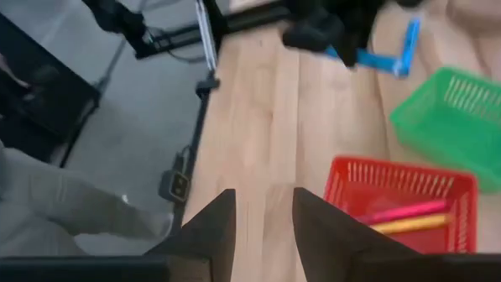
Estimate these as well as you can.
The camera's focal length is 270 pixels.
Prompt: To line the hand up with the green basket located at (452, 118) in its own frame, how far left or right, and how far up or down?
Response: 0.292 m right, then 0.034 m down

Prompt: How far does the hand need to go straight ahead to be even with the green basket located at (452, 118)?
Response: ~0.280 m

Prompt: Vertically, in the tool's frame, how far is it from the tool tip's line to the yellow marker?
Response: 0.134 m down

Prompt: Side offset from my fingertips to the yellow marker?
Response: 0.213 m right

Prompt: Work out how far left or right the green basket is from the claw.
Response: 0.292 m right

